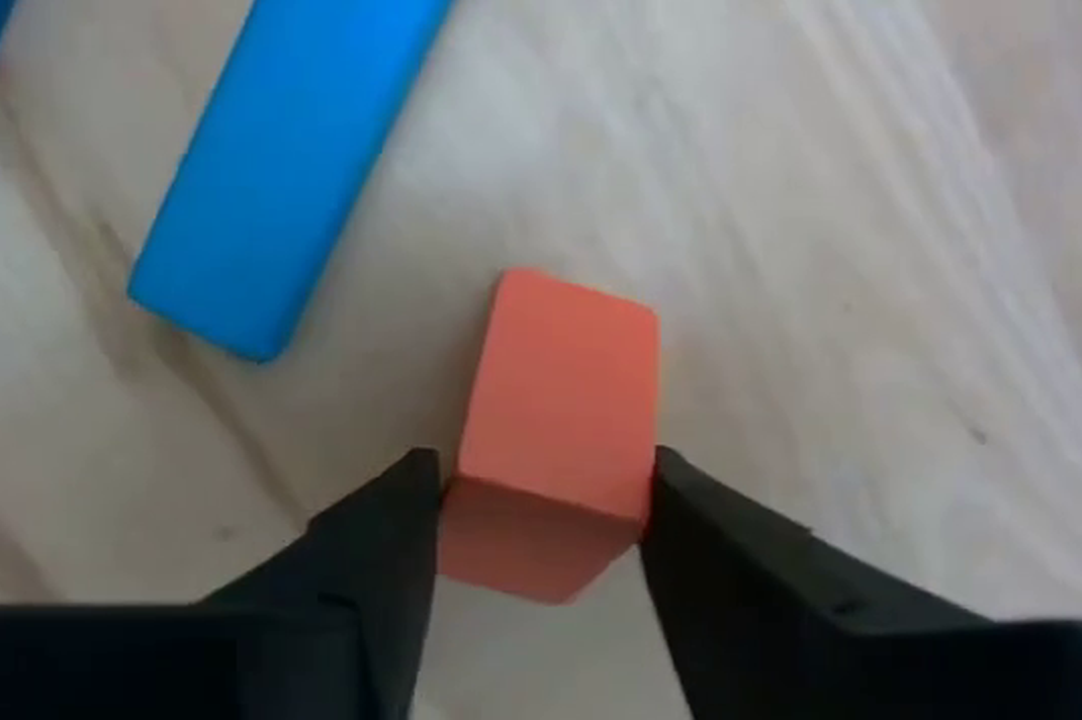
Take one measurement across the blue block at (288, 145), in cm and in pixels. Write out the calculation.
Actual size ≈ 2.5 cm
Endpoints: (207, 107), (362, 181)
Size in the image = √((362 − 207)² + (181 − 107)²) = 172 px
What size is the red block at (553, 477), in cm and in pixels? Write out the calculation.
Actual size ≈ 5.4 cm
Endpoints: (524, 595), (600, 292)
Size in the image = √((600 − 524)² + (595 − 292)²) = 312 px
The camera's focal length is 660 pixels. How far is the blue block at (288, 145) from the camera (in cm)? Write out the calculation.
Depth = focal length × actual size ÷ size in the image = 660 × 2.5 ÷ 172 = 9.6 cm
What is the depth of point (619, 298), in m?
0.109
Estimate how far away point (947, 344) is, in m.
0.121
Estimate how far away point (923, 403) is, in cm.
12.3
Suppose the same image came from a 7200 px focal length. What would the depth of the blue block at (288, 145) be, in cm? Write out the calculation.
Depth = focal length × actual size ÷ size in the image = 7200 × 2.5 ÷ 172 = 104.7 cm
